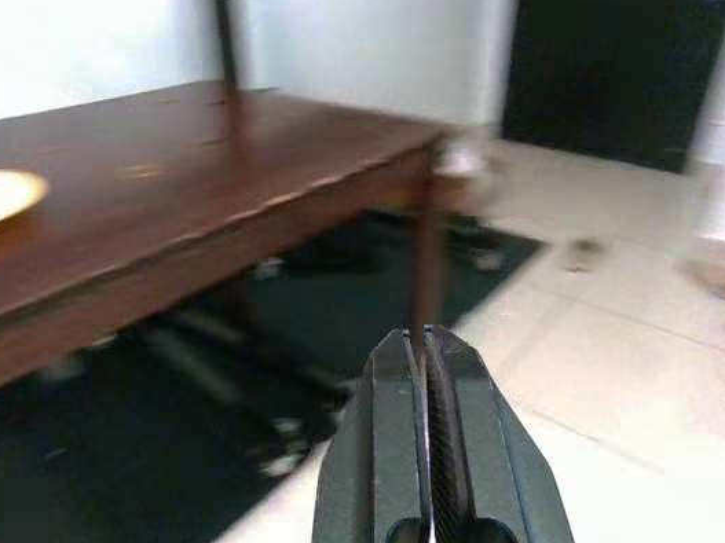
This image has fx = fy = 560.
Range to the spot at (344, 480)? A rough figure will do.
7 cm.
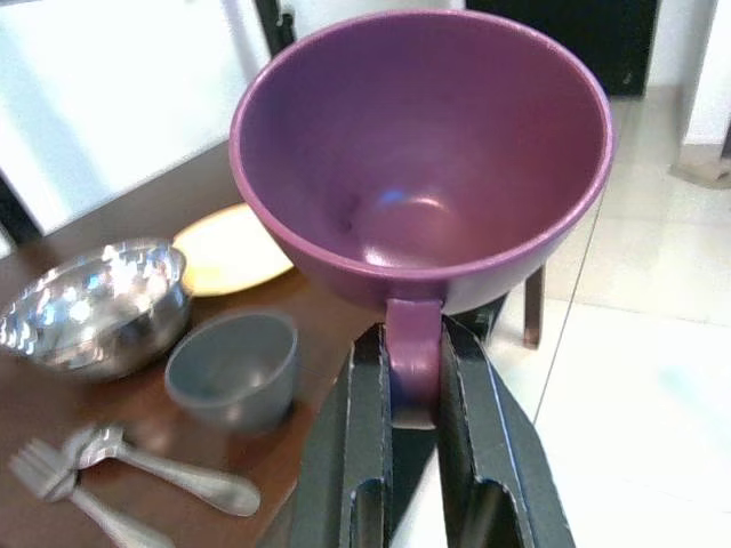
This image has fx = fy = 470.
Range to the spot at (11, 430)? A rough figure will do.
41 cm.
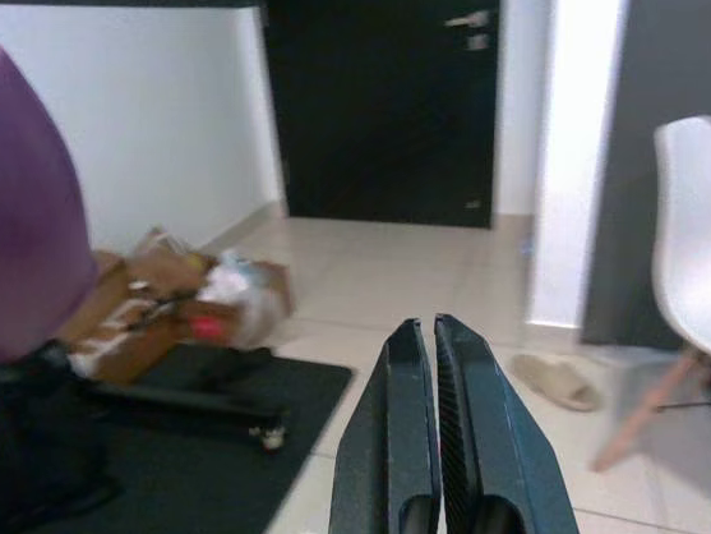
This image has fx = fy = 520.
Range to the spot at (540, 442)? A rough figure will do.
7 cm.
